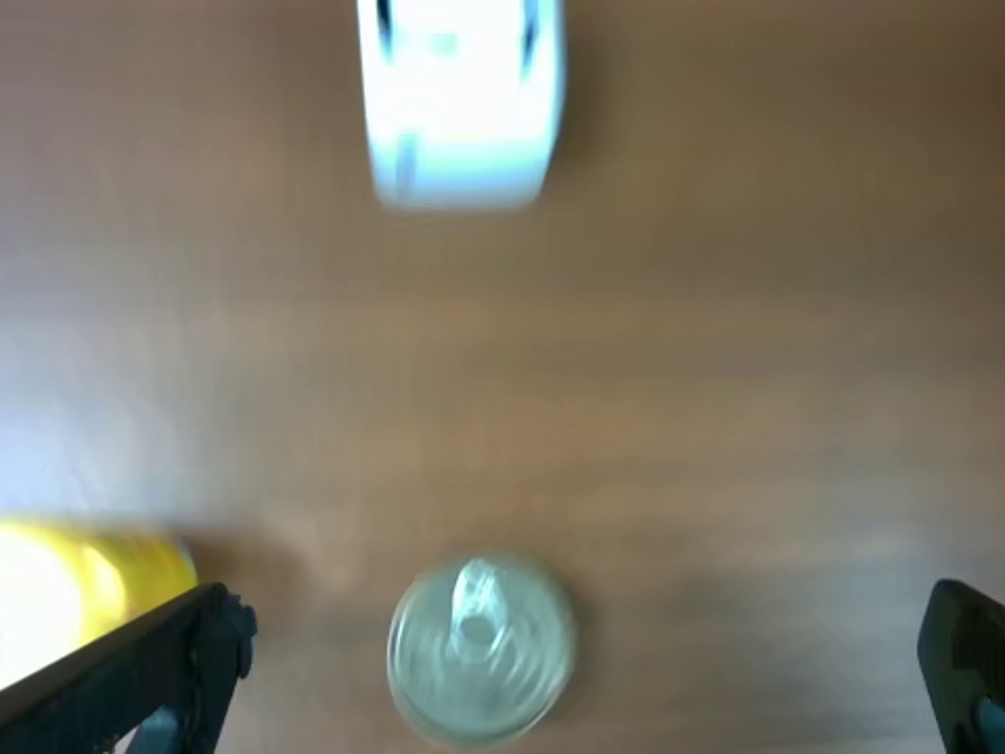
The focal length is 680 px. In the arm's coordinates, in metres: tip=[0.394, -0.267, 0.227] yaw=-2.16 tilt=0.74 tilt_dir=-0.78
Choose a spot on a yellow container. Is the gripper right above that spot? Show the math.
Yellow container: pixel (17, 608)
Going straight down, the gripper lands at: (495, 583)
Gap right in the picture ≈ -0.149 m
Gap up in the picture ≈ -0.008 m
Picture right, in the arm's axes = (cos(yaw), sin(yaw)) = (cos(-2.16), sin(-2.16)) = (-0.556, -0.831)
Picture up, in the arm's axes = (-sin(yaw), cos(yaw)) = (0.831, -0.556)
Move = gap right × picture right + gap up × picture up = -0.149 × (-0.556, -0.831) + (-0.008) × (0.831, -0.556) = (0.076, 0.128) m
New position = tip + move = (0.394, -0.267) + (0.076, 0.128) = (0.470, -0.139) m
Length of the move = √(0.076² + 0.128²) = 0.149 m
Lined up (within 0.02 m)? 0.149 ≥ 0.02, so no
